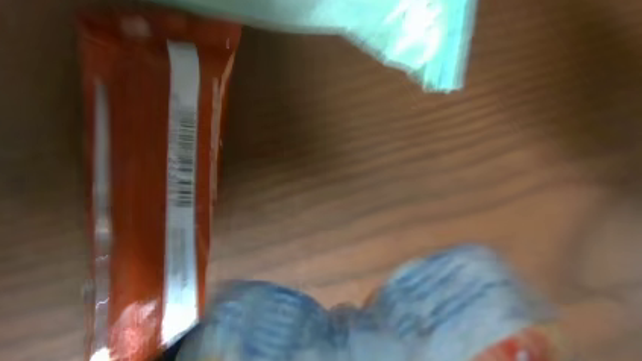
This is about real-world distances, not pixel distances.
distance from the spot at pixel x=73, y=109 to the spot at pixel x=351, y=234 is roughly 10.6 cm
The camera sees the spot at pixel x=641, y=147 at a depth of 23.1 cm.
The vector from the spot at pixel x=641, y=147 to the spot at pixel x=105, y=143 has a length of 23.5 cm.
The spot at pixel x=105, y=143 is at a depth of 14.9 cm.
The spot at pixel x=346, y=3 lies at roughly 15.9 cm from the camera.
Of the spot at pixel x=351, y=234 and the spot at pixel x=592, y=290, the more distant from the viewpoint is the spot at pixel x=592, y=290.
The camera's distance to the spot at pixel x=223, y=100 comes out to 16.9 cm.
